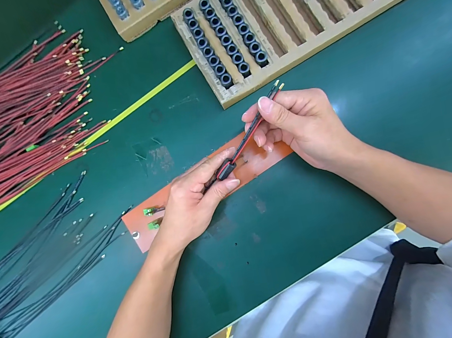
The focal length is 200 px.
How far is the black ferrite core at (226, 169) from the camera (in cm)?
26.8
